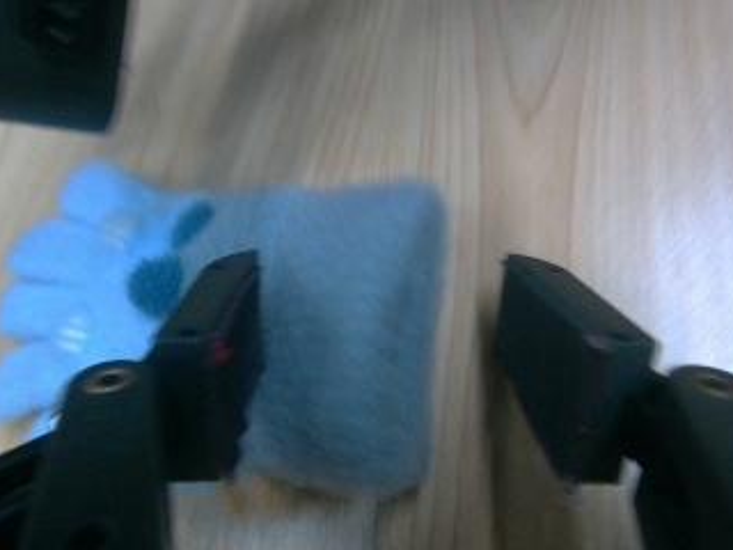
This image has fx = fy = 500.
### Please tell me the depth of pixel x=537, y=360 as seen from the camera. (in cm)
Looks like 8.3 cm.

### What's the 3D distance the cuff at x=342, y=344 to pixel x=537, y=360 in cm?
I get 3.3 cm.

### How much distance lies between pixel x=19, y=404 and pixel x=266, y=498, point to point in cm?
Close to 7.1 cm.

